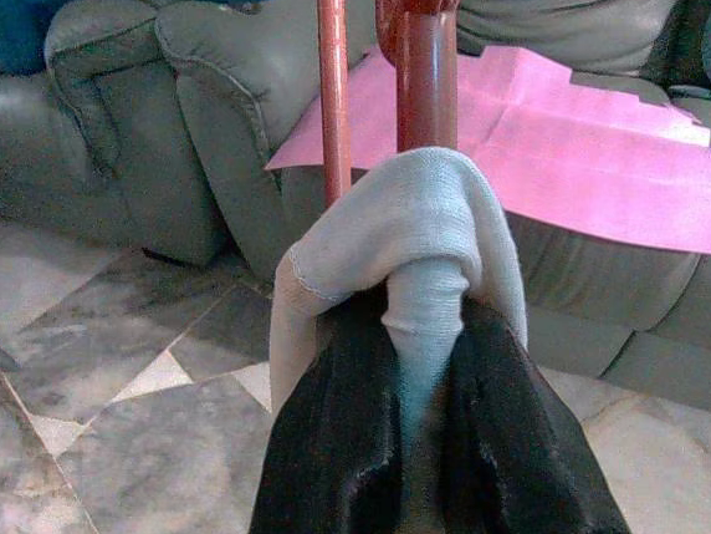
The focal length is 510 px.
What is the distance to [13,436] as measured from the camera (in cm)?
85.6

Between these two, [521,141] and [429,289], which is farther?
[521,141]

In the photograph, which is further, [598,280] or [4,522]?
[4,522]

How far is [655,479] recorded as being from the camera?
767 millimetres

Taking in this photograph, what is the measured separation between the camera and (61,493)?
78.7cm

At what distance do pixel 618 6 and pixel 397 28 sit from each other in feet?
3.225

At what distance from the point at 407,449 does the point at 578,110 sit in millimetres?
793

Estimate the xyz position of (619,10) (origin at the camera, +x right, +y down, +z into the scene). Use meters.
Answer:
(0.466, -0.452, 0.874)

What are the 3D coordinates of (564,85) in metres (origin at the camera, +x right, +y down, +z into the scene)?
(0.333, -0.288, 0.789)

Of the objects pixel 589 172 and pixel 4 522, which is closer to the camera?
pixel 589 172

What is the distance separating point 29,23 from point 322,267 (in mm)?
947

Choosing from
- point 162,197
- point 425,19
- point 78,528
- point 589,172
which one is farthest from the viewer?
point 162,197

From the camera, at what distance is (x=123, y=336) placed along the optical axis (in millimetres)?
988

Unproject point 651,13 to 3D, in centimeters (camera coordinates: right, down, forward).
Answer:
(52.4, -44.9, 87.4)

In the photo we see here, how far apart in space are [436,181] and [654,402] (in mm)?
963

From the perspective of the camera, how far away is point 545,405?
60mm

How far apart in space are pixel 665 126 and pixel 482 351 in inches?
32.02

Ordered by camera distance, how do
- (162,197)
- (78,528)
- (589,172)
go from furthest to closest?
(162,197) → (78,528) → (589,172)

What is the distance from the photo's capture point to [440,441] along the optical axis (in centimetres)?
7.1

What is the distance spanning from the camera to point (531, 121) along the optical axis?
70.5 centimetres

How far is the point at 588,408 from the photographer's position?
848 mm

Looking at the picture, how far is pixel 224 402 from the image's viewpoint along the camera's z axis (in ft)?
2.893

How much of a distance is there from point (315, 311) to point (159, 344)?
970 mm
